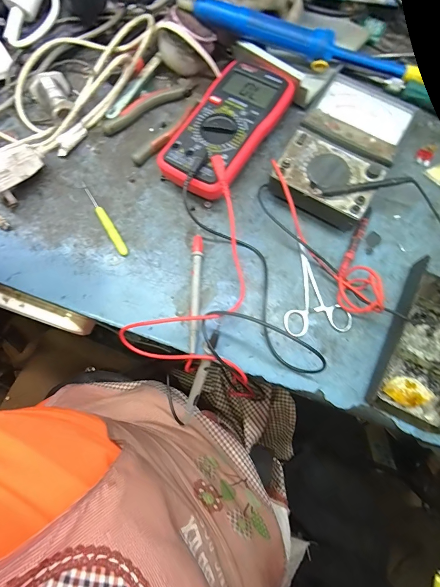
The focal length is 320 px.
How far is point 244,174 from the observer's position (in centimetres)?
39.7

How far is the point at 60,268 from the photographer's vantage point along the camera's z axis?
1.180ft

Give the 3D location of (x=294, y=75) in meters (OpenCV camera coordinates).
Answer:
(0.090, -0.264, 0.387)

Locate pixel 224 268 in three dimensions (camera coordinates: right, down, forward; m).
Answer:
(0.005, -0.027, 0.358)

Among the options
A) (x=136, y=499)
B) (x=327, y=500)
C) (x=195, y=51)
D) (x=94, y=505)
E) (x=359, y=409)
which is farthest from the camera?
(x=327, y=500)

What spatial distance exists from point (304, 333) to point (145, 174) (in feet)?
0.877

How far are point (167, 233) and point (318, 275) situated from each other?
179mm

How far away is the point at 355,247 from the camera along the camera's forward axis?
1.155 feet

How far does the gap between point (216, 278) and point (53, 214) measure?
0.211 meters

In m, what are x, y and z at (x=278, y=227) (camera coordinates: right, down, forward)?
(0.069, -0.076, 0.372)

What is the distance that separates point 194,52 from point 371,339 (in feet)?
1.297

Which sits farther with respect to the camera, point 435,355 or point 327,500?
point 327,500

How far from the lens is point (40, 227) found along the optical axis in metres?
0.373

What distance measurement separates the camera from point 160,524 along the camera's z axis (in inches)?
8.50

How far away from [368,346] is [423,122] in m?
0.307

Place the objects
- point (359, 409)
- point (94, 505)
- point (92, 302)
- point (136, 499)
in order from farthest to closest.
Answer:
point (92, 302) → point (359, 409) → point (136, 499) → point (94, 505)

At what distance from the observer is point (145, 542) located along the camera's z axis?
0.197 metres

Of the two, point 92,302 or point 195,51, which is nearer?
point 92,302

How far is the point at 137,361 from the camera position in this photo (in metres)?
0.707

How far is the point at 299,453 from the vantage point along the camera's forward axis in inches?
17.97

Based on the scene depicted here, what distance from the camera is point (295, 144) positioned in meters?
0.359

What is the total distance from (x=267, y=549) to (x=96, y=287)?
317 mm
